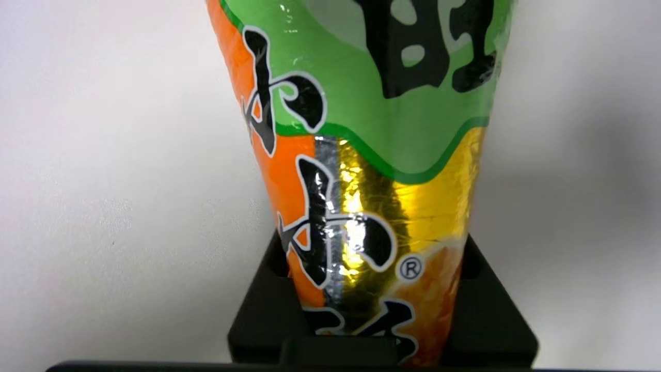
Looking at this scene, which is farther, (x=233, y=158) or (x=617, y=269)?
(x=617, y=269)

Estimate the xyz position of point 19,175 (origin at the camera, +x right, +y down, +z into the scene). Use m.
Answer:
(-0.139, -0.006, 0.148)

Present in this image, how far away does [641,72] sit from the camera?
0.589 ft

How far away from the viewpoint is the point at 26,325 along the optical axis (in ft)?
0.492

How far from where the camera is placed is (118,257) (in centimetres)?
15.3

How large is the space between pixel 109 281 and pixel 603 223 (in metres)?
0.251

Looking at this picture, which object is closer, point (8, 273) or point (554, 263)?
point (8, 273)

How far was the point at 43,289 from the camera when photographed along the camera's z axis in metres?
0.150

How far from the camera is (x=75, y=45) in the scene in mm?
148

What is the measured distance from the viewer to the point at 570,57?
175 millimetres

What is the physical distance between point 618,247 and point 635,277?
0.066 ft

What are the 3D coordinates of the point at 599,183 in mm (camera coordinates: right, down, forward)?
(143, -4, 179)

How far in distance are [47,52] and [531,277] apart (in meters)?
0.256

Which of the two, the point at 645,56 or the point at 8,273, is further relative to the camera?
the point at 645,56

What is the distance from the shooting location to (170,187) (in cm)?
15.4

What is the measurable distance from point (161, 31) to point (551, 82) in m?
0.194

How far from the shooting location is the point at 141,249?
0.506ft
